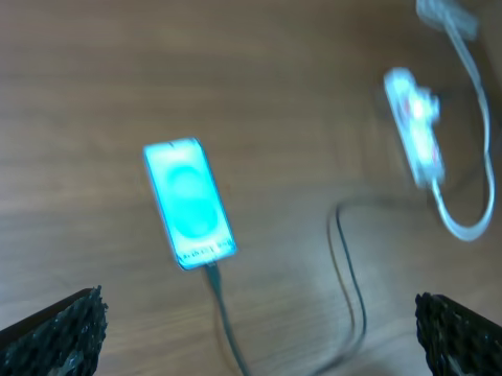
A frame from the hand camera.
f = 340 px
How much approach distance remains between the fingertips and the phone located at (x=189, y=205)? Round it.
0.27 metres
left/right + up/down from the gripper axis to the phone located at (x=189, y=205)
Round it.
left: 0.09 metres, then down: 0.12 metres
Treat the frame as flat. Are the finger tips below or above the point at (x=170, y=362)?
above
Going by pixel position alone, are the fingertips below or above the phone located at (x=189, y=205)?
below
